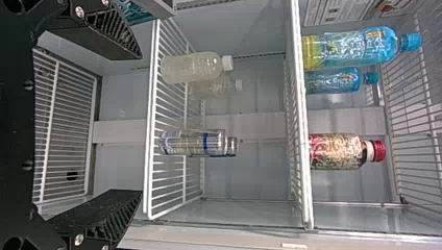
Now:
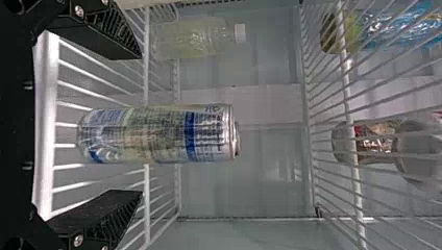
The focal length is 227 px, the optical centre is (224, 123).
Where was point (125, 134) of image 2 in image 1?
[179, 142]
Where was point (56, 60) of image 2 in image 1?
[154, 112]
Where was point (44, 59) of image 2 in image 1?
[151, 112]
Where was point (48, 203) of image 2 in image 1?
[151, 167]
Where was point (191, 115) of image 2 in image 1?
[205, 134]
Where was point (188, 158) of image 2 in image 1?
[204, 152]
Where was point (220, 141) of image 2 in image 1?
[217, 145]
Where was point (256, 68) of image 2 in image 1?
[256, 100]
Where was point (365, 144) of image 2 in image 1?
hidden
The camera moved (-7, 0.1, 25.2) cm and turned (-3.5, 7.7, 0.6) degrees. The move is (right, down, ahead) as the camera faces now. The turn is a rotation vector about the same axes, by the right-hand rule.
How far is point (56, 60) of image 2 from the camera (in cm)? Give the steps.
Match in image 1: (154, 112)
Lens distortion: small
Corrected for the turn = (154, 112) rotated by (3.5, -7.7, -0.6) degrees = (118, 98)
Parallax in x = 118 − 56 = 62 px
Pixels from centre = 118 − 224 = -106 px
Depth = (focal length × move right − pixels from centre × move ahead) / parallax = (227 × (-7) − (-106) × 25.2) / 62 = (-1589 − (-2671.2)) / 62 = 1082.2 / 62 = 17.5 cm
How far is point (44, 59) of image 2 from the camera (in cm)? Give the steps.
Match in image 1: (151, 112)
Lens distortion: small
Corrected for the turn = (151, 112) rotated by (3.5, -7.7, -0.6) degrees = (115, 98)
Parallax in x = 115 − 44 = 71 px
Pixels from centre = 115 − 224 = -109 px
Depth = (focal length × move right − pixels from centre × move ahead) / parallax = (227 × (-7) − (-109) × 25.2) / 71 = (-1589 − (-2746.8)) / 71 = 1157.8 / 71 = 16.3 cm
